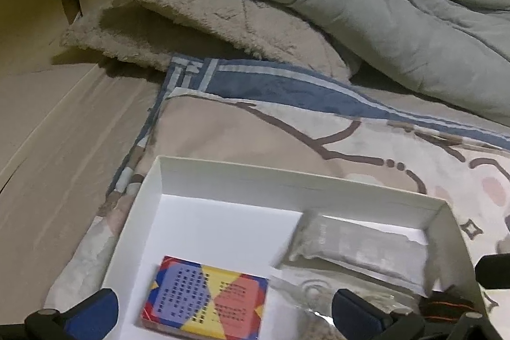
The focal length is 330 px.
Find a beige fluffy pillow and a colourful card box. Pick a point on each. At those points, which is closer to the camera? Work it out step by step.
Beige fluffy pillow: pixel (207, 21), depth ≈ 42.9 cm
Colourful card box: pixel (206, 302), depth ≈ 24.9 cm
Depths: 24.9 < 42.9
Closer to the camera: colourful card box
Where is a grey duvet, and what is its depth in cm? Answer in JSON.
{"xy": [402, 21], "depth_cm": 47.0}
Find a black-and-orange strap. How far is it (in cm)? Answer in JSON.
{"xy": [446, 302], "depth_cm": 21.4}
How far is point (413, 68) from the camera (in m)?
0.499
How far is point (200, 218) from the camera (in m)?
0.331
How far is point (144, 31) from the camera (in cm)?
48.9
